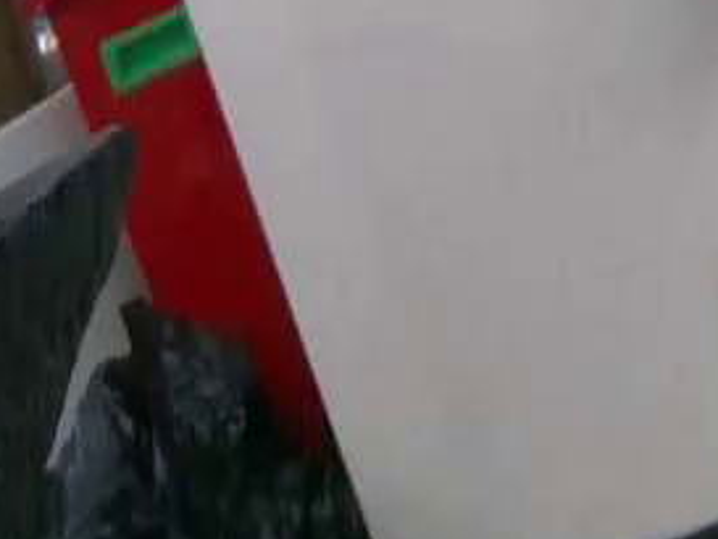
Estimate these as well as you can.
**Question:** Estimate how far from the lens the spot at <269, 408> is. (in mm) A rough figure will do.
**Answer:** around 802 millimetres

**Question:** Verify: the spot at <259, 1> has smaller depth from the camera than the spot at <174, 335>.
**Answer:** yes

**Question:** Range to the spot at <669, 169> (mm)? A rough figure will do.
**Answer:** around 667 millimetres

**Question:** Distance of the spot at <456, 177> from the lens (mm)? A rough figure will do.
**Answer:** around 675 millimetres

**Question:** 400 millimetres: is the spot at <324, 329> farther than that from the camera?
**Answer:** yes

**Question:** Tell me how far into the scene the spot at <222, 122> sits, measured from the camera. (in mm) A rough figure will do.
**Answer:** around 803 millimetres

